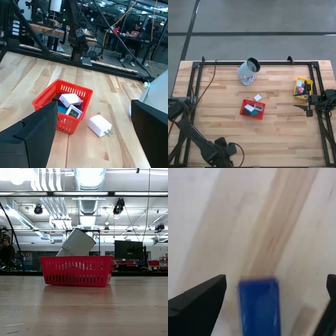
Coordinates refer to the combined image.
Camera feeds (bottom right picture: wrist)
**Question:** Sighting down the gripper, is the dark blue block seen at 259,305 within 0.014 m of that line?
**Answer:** No

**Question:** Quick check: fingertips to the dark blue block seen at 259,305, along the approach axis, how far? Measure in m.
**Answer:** Around 0.009 m

